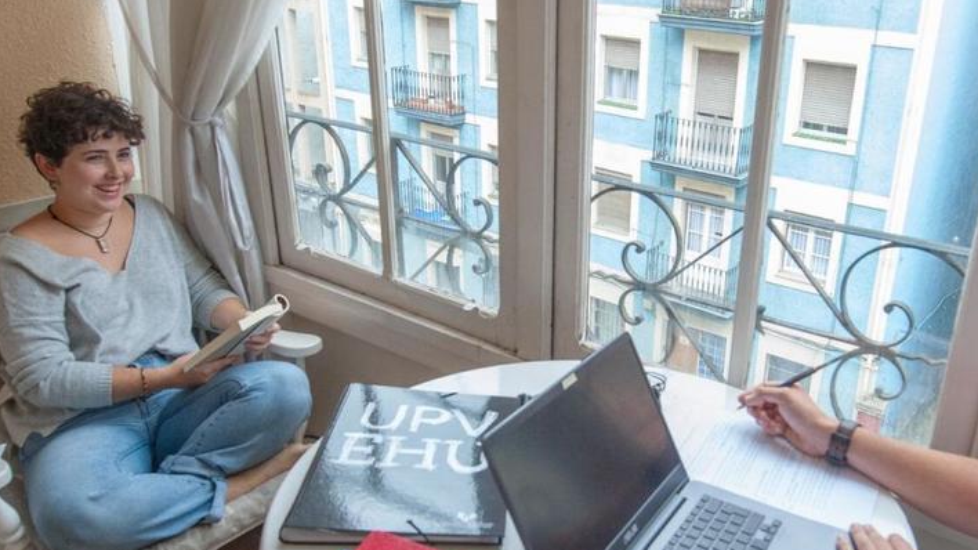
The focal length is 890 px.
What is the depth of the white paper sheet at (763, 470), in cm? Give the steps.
Edges: (669, 426), (890, 499)
True size ≈ 32.3 cm
Size in pixels = √((890 - 669)² + (499 - 426)²) = 233 px
Distance from the camera = focal length × true size / size in pixels = 890 × 32.3 / 233 = 123.4 cm
